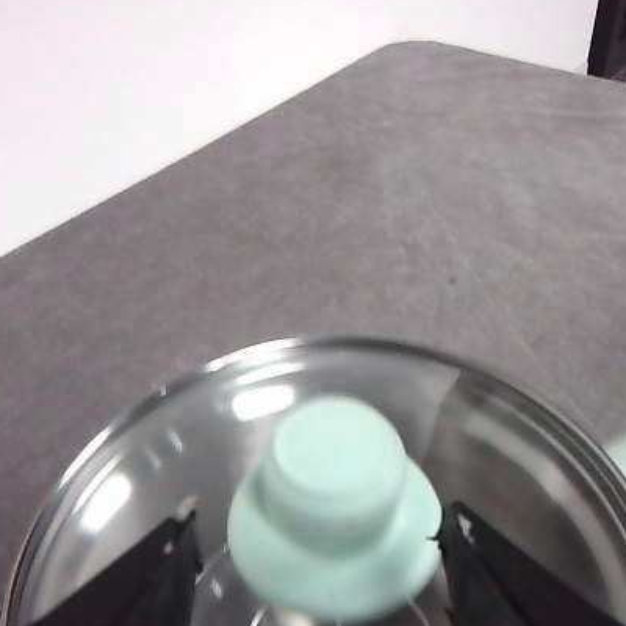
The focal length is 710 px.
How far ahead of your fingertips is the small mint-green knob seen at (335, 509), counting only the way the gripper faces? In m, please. 0.019 metres.
